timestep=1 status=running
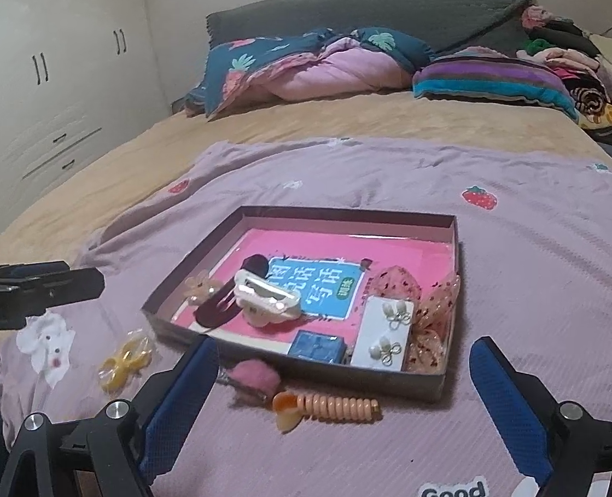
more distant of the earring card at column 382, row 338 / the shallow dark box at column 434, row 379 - The earring card
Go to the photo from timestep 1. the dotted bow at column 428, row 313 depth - 10.4 in
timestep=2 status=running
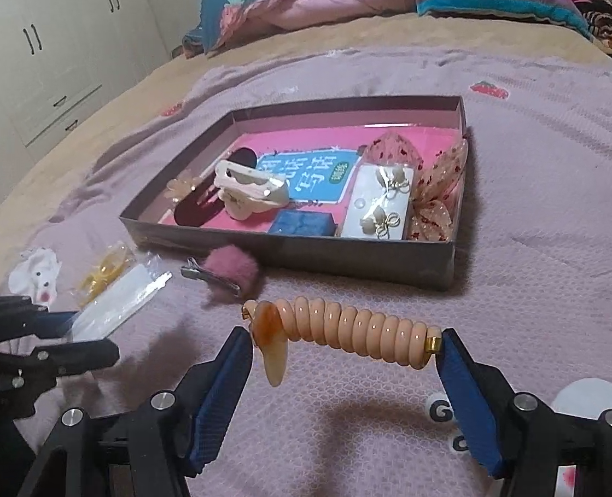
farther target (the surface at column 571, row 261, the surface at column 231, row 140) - The surface at column 231, row 140
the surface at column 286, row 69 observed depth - 23.8 in
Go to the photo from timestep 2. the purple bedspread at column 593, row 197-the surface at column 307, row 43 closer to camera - The purple bedspread at column 593, row 197
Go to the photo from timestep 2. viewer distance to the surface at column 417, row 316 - 7.4 in
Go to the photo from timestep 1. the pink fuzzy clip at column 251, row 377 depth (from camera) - 9.9 in
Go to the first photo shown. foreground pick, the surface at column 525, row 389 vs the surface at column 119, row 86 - The surface at column 525, row 389
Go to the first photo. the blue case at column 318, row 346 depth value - 10.6 in
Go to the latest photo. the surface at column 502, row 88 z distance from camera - 14.6 in
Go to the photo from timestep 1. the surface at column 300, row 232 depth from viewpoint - 18.4 in
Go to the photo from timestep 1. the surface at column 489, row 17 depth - 54.8 in
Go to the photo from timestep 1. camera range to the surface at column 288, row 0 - 70.6 in
